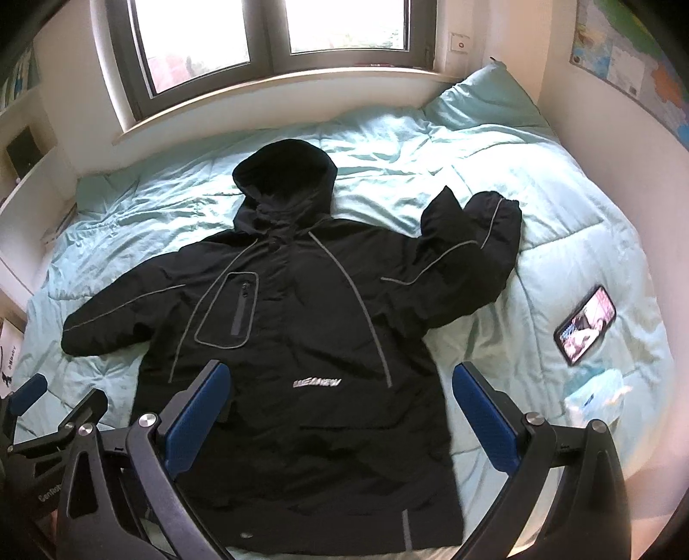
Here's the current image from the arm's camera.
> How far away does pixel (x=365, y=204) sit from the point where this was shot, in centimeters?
59.9 centimeters
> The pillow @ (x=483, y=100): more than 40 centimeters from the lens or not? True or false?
true
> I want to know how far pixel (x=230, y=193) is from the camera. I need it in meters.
0.655 meters
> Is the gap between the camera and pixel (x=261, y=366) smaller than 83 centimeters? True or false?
true
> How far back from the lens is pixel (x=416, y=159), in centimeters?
69.2 centimeters
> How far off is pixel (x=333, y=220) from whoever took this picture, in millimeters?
564 millimeters
